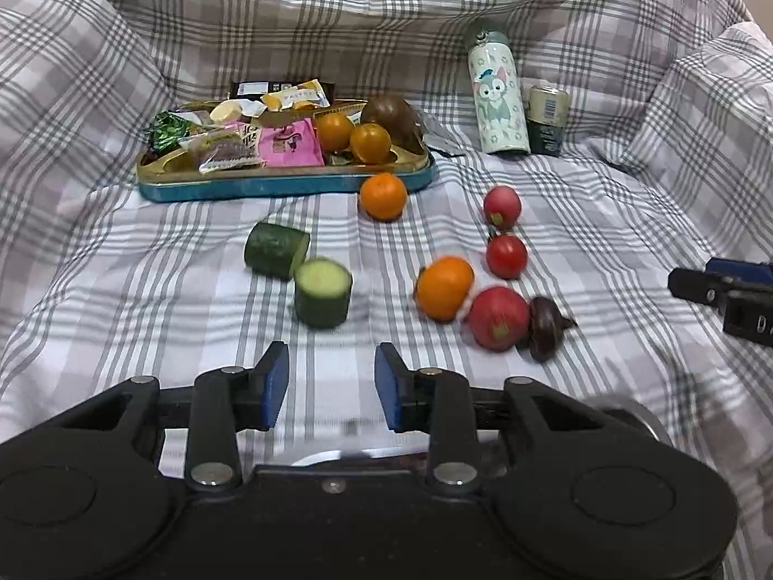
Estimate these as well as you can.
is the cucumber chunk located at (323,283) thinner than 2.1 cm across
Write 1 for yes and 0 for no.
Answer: 0
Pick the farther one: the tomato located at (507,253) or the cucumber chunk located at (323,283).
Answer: tomato
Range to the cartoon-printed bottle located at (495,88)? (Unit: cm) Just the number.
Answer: 46.0
